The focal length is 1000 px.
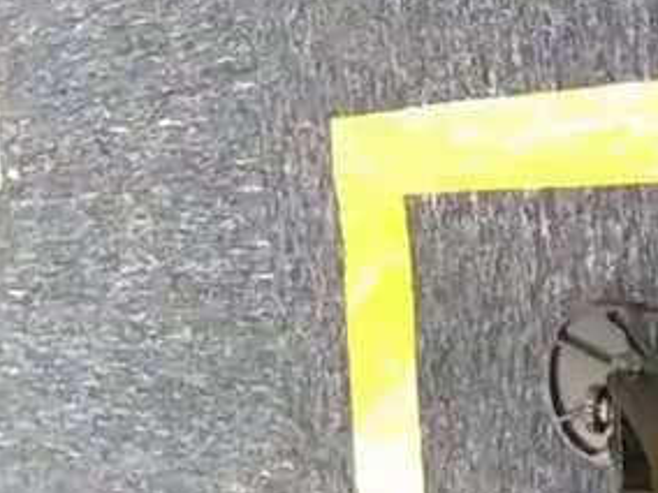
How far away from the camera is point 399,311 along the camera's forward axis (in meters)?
0.732

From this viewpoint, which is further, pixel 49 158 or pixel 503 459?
pixel 49 158

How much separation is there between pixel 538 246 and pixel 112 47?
0.439 meters

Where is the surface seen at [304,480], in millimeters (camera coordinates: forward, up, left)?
(802, -189, 21)

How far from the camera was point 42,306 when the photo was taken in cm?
98.2

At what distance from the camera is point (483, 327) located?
2.274 feet

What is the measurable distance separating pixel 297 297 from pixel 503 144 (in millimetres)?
213

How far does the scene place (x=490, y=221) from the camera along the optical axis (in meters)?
0.682

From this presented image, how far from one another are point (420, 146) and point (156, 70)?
0.272 meters

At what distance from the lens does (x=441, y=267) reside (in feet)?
2.326

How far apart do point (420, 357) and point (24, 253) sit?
1.525 feet

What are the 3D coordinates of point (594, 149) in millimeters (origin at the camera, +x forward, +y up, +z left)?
(634, 61, -165)

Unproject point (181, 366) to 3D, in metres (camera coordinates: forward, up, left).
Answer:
(0.873, -0.106, 0.131)

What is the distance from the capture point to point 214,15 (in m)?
0.807

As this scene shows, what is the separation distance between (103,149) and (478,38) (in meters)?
0.389

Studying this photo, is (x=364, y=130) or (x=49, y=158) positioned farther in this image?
(x=49, y=158)

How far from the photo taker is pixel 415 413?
28.90 inches

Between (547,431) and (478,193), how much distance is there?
0.547 feet

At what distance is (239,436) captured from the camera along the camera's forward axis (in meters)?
0.840

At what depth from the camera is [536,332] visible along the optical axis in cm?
66.9
